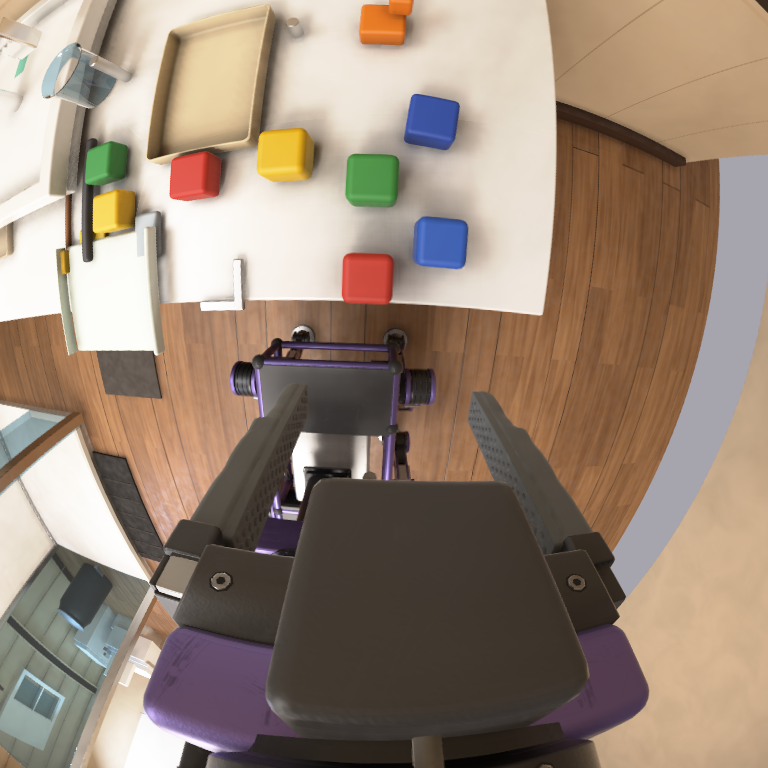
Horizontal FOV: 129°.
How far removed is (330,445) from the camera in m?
0.832

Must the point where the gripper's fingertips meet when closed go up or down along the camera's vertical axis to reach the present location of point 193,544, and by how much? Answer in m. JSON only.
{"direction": "down", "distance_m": 0.028}

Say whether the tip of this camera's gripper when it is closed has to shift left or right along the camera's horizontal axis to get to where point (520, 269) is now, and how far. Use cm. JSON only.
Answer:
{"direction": "right", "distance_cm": 15.3}

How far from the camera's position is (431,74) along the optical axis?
0.266m

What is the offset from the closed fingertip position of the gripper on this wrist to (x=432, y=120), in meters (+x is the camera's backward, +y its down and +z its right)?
(-0.091, -0.264, 0.044)

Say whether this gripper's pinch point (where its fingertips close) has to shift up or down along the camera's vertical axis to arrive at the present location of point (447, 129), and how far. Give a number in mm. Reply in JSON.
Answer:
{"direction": "up", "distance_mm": 256}

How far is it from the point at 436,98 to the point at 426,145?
0.055m

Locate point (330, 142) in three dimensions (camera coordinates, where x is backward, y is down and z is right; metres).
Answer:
(-0.300, -0.260, -0.058)

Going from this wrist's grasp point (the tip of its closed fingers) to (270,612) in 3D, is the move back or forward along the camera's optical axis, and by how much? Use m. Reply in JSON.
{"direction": "back", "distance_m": 0.122}

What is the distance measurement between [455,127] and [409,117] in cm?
4.6

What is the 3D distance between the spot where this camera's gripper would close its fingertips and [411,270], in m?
0.232

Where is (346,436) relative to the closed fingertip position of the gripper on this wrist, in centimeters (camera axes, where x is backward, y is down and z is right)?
(-65.3, 11.9, -9.4)

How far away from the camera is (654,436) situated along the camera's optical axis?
148.6 cm

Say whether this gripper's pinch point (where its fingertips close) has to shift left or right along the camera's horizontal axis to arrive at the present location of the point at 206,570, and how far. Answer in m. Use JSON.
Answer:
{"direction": "left", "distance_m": 0.036}

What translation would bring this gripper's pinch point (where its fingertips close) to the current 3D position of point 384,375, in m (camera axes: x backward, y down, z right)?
(-0.559, -0.027, -0.002)

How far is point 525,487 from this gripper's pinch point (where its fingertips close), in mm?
86

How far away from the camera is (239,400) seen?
1388mm

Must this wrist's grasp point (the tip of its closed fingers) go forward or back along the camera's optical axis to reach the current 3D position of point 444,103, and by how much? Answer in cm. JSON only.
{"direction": "forward", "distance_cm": 8.3}

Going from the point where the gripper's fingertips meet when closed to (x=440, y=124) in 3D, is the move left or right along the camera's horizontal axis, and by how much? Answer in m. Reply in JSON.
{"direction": "right", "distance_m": 0.052}

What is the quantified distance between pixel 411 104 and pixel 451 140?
0.055 meters
